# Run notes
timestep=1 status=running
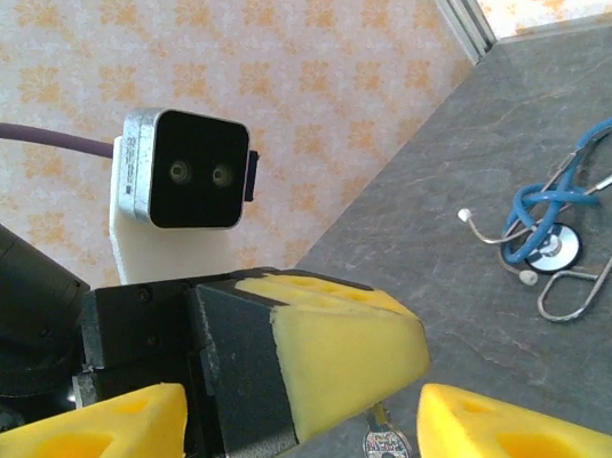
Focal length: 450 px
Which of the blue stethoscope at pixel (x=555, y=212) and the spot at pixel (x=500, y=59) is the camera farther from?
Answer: The spot at pixel (x=500, y=59) is the farther one.
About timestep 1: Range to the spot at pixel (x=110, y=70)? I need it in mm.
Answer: 584 mm from the camera.
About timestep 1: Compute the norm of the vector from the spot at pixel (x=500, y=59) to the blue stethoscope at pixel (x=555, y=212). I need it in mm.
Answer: I get 385 mm.
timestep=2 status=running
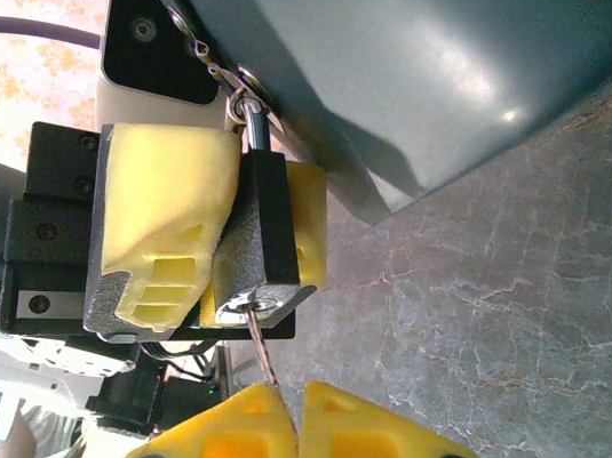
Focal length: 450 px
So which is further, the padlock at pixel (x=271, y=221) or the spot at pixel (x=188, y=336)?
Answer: The spot at pixel (x=188, y=336), I'd say.
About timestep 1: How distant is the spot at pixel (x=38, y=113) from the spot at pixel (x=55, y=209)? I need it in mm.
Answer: The distance is about 126 mm.
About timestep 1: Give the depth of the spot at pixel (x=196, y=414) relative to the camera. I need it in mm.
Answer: Close to 142 mm.
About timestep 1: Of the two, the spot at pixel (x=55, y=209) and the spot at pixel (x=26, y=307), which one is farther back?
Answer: The spot at pixel (x=55, y=209) is more distant.
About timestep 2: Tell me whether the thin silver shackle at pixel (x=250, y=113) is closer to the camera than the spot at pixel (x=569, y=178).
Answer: Yes
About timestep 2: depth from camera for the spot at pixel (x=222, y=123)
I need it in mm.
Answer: Its depth is about 171 mm.
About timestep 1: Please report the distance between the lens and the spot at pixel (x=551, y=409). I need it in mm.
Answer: I'd estimate 300 mm.
